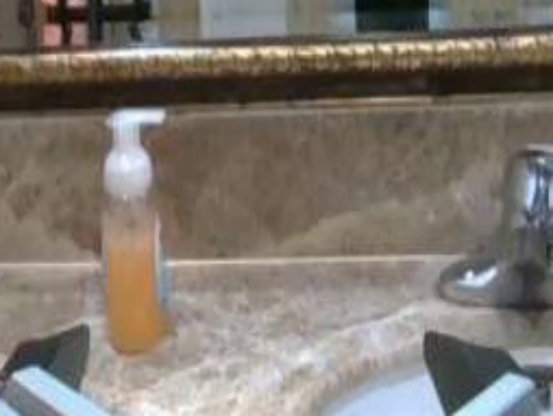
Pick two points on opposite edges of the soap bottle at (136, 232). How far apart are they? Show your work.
True span ≈ 4.9 cm
Edge pixels: (103, 233), (159, 232)
Apparent span = √((159 - 103)² + (233 - 232)²) = 56 px
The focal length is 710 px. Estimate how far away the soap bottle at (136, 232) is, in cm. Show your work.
Distance from the camera = focal length × true span / apparent span = 710 × 4.9 / 56 = 62.1 cm
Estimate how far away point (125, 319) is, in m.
0.615
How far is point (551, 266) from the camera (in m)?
0.556
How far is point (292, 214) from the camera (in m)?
0.728
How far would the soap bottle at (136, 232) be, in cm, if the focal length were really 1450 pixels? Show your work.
Distance from the camera = focal length × true span / apparent span = 1450 × 4.9 / 56 = 126.9 cm
